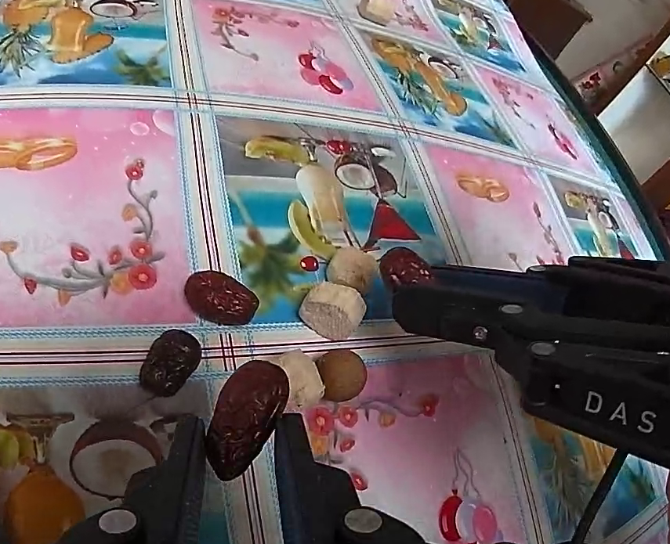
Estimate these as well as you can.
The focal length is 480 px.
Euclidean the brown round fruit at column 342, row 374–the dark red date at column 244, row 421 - 8 centimeters
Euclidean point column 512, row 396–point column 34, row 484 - 23 centimeters
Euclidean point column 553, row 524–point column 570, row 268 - 14 centimeters
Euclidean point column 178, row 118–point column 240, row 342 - 13 centimeters
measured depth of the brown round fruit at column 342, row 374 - 18 centimeters
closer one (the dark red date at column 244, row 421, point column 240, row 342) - the dark red date at column 244, row 421
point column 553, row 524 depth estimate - 22 centimeters
